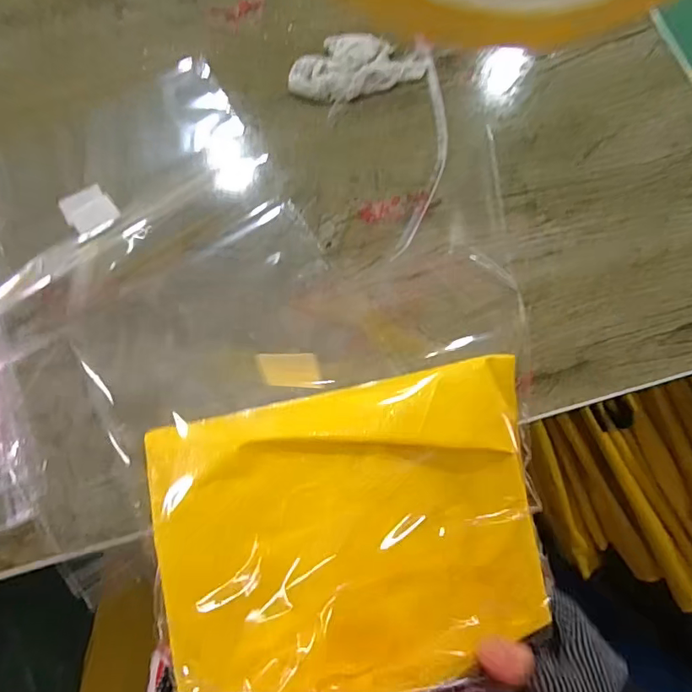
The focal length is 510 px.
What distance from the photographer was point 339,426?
30.6 cm

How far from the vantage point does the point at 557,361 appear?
1.412 ft

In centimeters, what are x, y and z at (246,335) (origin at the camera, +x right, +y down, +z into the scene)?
(-8.5, -0.9, 43.9)

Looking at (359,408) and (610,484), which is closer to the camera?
(359,408)

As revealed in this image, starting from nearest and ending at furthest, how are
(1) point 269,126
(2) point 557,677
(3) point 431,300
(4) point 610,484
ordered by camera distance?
(2) point 557,677 < (3) point 431,300 < (1) point 269,126 < (4) point 610,484

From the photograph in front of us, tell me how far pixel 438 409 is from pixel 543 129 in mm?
347

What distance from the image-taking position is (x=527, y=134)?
500 mm

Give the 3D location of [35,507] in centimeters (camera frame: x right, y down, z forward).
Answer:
(-23.8, 12.4, 39.2)

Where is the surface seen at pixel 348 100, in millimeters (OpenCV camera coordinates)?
(3, -241, 502)

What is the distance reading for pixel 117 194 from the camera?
1.542ft

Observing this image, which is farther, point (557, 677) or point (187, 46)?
point (187, 46)

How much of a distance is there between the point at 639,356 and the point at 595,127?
0.23 meters

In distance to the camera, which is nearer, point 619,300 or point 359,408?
point 359,408

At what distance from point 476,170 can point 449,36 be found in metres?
0.18

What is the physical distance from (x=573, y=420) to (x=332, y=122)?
20.25 inches

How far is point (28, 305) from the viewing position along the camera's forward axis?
0.44m

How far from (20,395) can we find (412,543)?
1.104 ft

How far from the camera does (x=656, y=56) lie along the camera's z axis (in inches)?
20.52

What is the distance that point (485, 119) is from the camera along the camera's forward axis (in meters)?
0.50

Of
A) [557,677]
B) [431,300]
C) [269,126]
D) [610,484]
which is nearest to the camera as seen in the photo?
[557,677]

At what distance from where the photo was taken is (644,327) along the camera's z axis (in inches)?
17.35

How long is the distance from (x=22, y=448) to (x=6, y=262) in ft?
0.55

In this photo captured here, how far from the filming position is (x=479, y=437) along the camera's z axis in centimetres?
30.0
